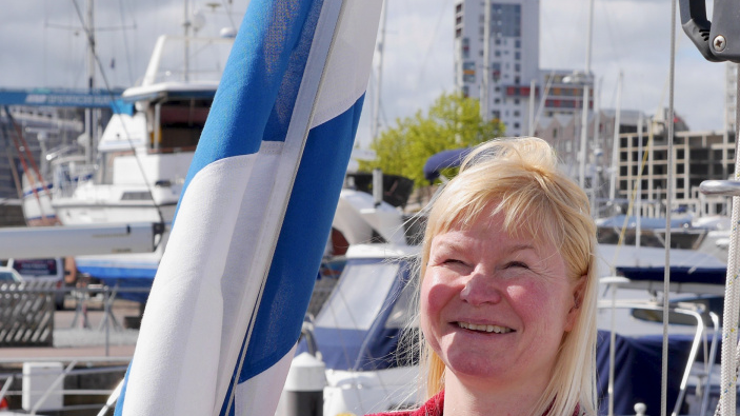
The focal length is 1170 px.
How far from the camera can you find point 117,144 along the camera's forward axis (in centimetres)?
3023

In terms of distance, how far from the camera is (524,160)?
2075 millimetres

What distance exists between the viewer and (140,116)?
2881 centimetres

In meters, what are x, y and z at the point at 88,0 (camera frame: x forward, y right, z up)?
(38.04, -8.98, 6.61)

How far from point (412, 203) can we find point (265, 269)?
31.0m

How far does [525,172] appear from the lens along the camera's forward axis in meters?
2.04

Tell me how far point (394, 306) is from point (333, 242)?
1669 centimetres

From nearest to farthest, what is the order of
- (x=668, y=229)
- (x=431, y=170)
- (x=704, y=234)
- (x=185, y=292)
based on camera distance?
(x=185, y=292) → (x=668, y=229) → (x=431, y=170) → (x=704, y=234)

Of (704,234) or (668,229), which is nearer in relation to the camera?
(668,229)

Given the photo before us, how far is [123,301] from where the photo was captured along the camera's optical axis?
30630 mm

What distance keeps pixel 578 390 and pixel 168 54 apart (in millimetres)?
28955

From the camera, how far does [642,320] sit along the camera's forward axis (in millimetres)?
12534

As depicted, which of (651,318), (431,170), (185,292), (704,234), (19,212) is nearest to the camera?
(185,292)

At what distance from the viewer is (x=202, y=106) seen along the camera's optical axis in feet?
90.2

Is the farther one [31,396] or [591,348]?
[31,396]

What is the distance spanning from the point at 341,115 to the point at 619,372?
946 centimetres

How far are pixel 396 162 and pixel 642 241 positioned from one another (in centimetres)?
1873

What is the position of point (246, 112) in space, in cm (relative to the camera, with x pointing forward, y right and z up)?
(200, -21, 16)

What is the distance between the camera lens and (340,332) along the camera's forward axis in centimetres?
1205

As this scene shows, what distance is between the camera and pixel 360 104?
86.2 inches

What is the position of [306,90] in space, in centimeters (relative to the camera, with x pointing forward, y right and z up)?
(206, -11, 21)

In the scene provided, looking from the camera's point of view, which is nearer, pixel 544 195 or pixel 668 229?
pixel 544 195

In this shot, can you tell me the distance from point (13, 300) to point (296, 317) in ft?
74.1
